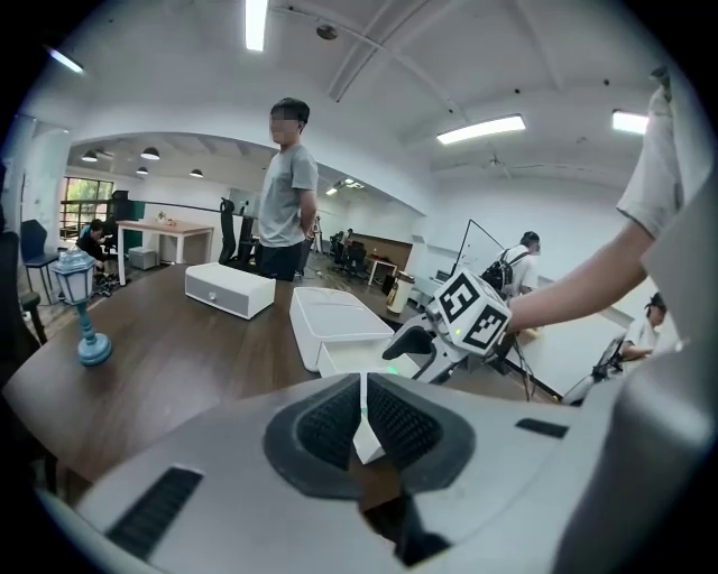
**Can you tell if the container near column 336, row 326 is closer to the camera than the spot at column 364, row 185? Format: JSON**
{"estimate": true}

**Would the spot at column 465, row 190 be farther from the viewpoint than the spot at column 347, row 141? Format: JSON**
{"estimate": true}

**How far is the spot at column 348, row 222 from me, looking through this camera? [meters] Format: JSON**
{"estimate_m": 5.17}

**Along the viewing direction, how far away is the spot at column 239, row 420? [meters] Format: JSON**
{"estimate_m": 0.04}

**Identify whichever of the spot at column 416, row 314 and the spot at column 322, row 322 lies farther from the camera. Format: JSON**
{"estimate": "spot at column 416, row 314"}

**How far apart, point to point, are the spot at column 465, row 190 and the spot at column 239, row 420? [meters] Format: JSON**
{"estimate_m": 4.07}

